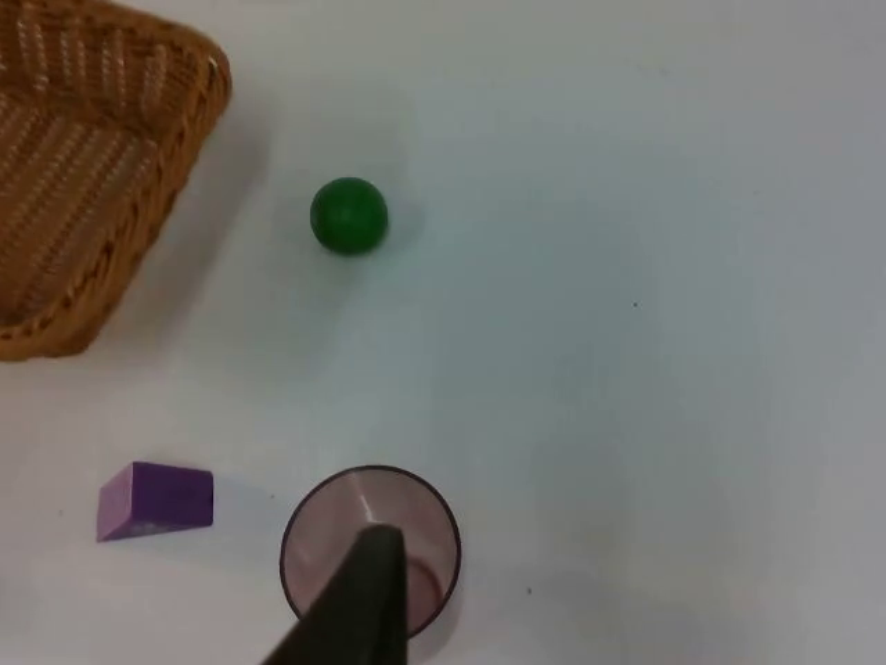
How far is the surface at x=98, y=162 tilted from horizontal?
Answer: About 6°.
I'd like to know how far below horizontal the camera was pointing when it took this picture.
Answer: About 61°.
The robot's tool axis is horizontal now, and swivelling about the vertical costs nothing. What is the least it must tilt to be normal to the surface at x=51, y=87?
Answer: About 12°.
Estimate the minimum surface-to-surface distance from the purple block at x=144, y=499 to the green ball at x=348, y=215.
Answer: About 14.1 centimetres.
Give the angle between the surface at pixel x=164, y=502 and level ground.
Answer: About 49°.
